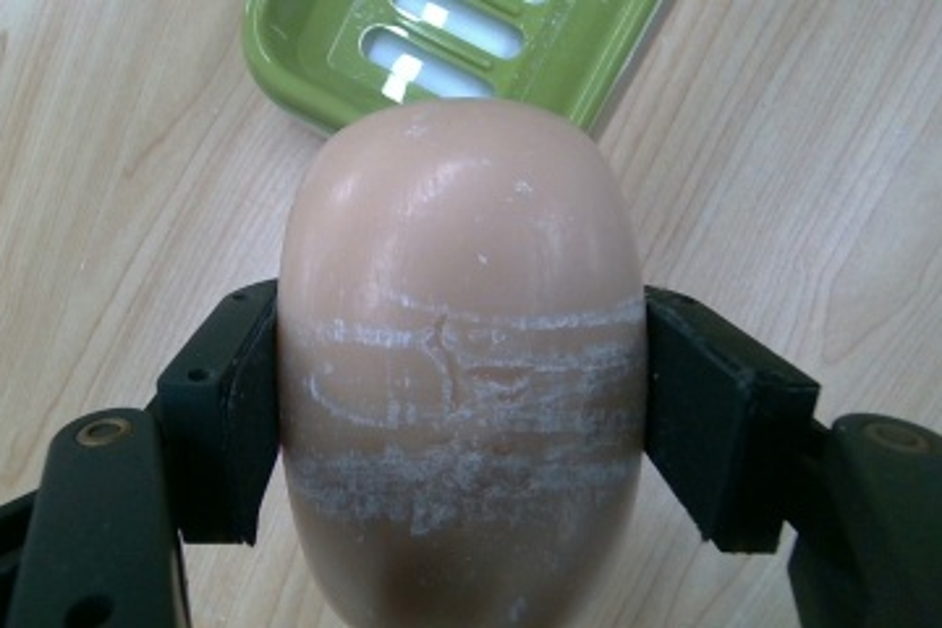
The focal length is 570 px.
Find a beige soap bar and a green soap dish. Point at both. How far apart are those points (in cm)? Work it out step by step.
Beige soap bar: at (461, 296), depth ≈ 6.7 cm
Green soap dish: at (349, 58), depth ≈ 16.3 cm
Gap in the image plane ≈ 7.5 cm
Depth gap = 16.3 - 6.7 = 9.6 cm
Distance = √(gap in the image plane² + depth gap²) = √(7.5² + 9.6²) = 12.2 cm
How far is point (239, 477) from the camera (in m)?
0.069
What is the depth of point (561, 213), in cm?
6.9
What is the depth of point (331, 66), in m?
0.161
